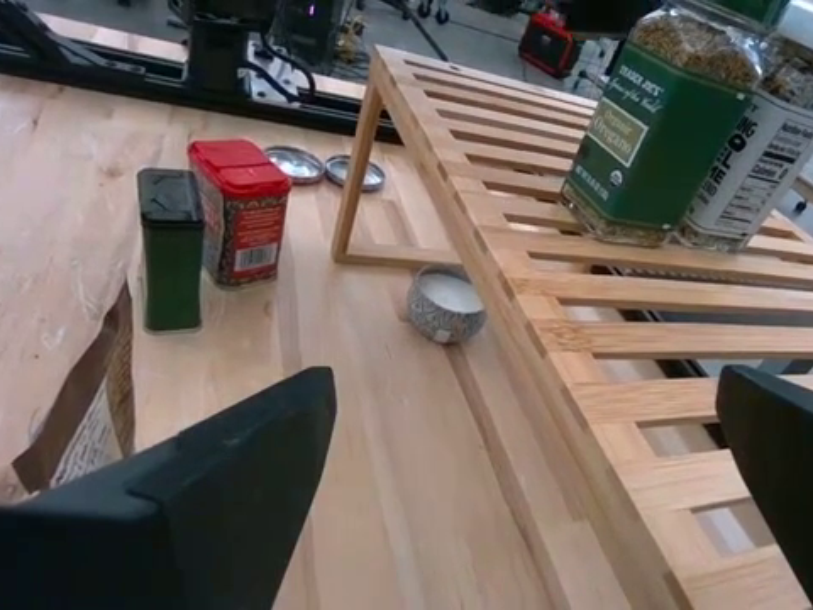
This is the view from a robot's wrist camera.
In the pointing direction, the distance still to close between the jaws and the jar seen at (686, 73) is 0.120 metres.
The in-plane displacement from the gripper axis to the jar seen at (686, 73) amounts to 0.065 metres right and 0.064 metres up.
